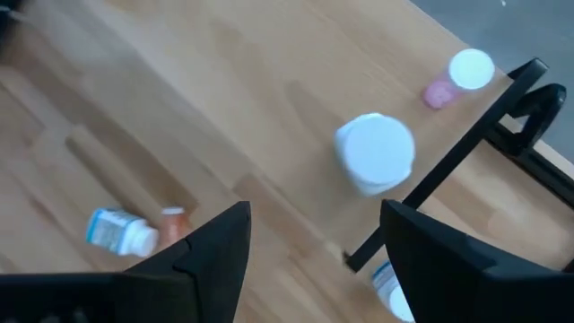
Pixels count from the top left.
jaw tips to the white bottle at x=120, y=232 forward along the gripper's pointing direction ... 23.1 cm
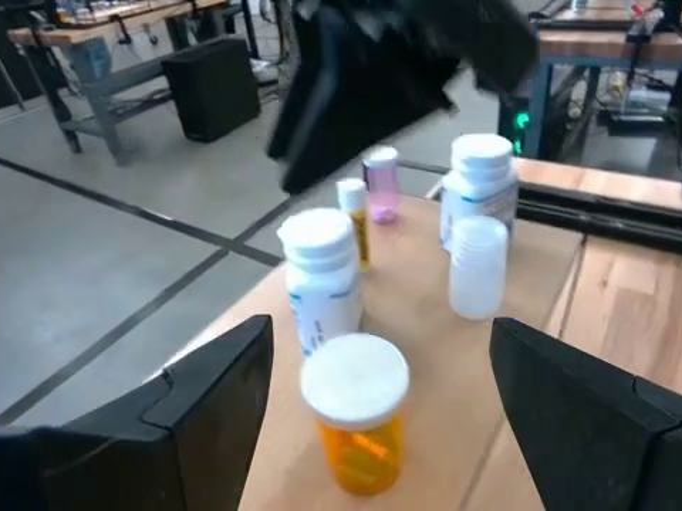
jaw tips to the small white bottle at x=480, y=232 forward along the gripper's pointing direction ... 16.7 cm
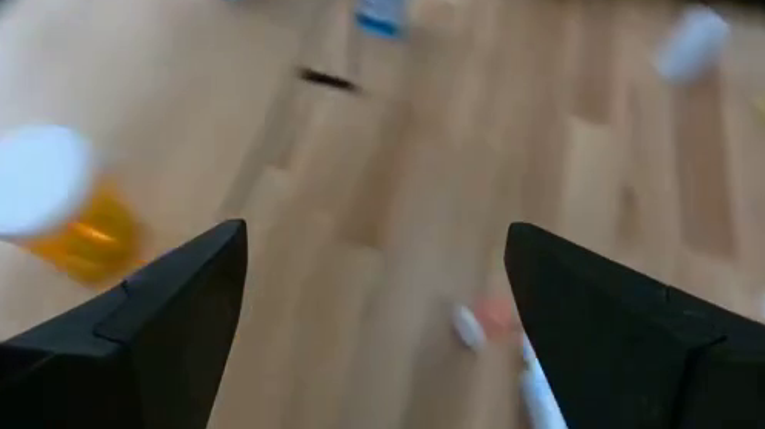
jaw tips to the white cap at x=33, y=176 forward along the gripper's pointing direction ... 6.8 cm
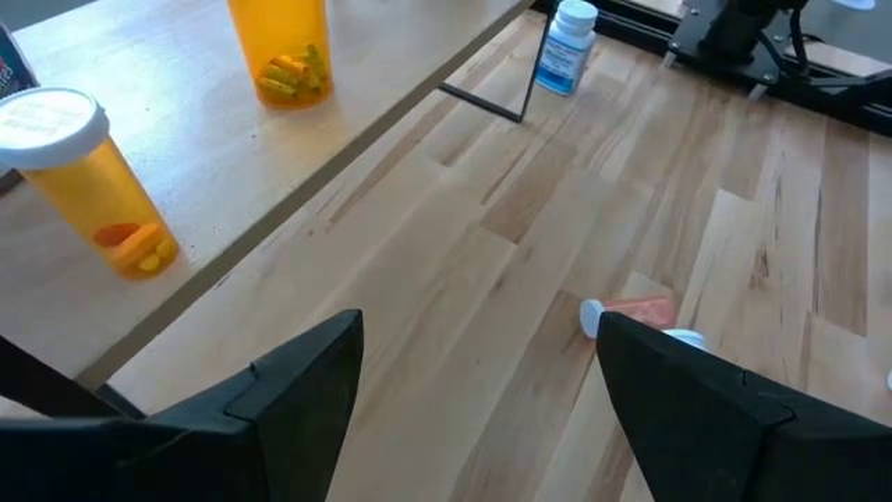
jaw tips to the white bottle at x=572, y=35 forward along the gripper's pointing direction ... 40.2 cm
